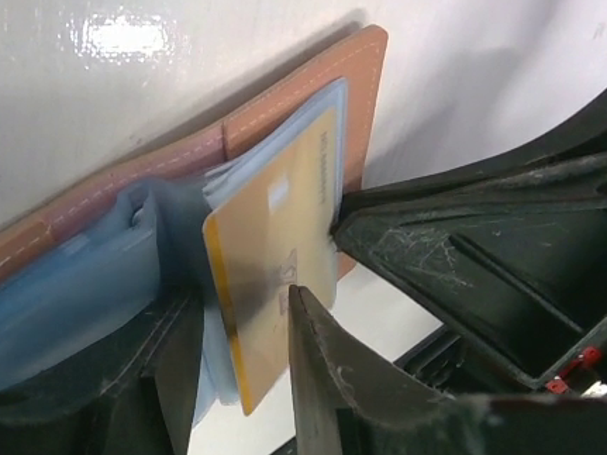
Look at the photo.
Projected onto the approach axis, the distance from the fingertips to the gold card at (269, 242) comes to 9 millimetres.
